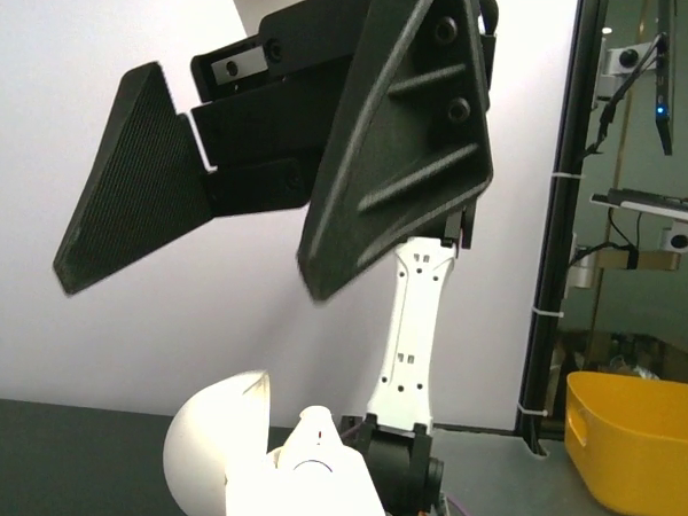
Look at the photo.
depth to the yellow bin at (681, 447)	23 in
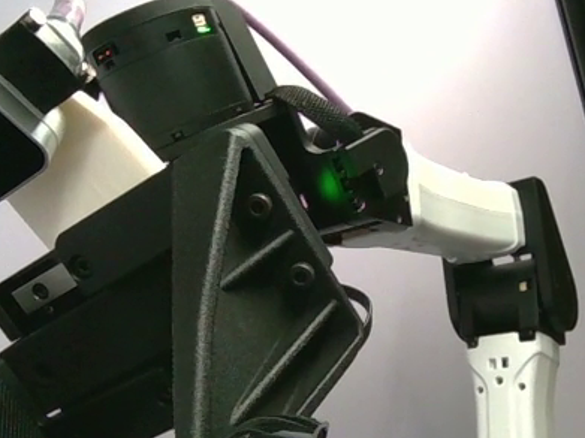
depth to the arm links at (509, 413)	18 in
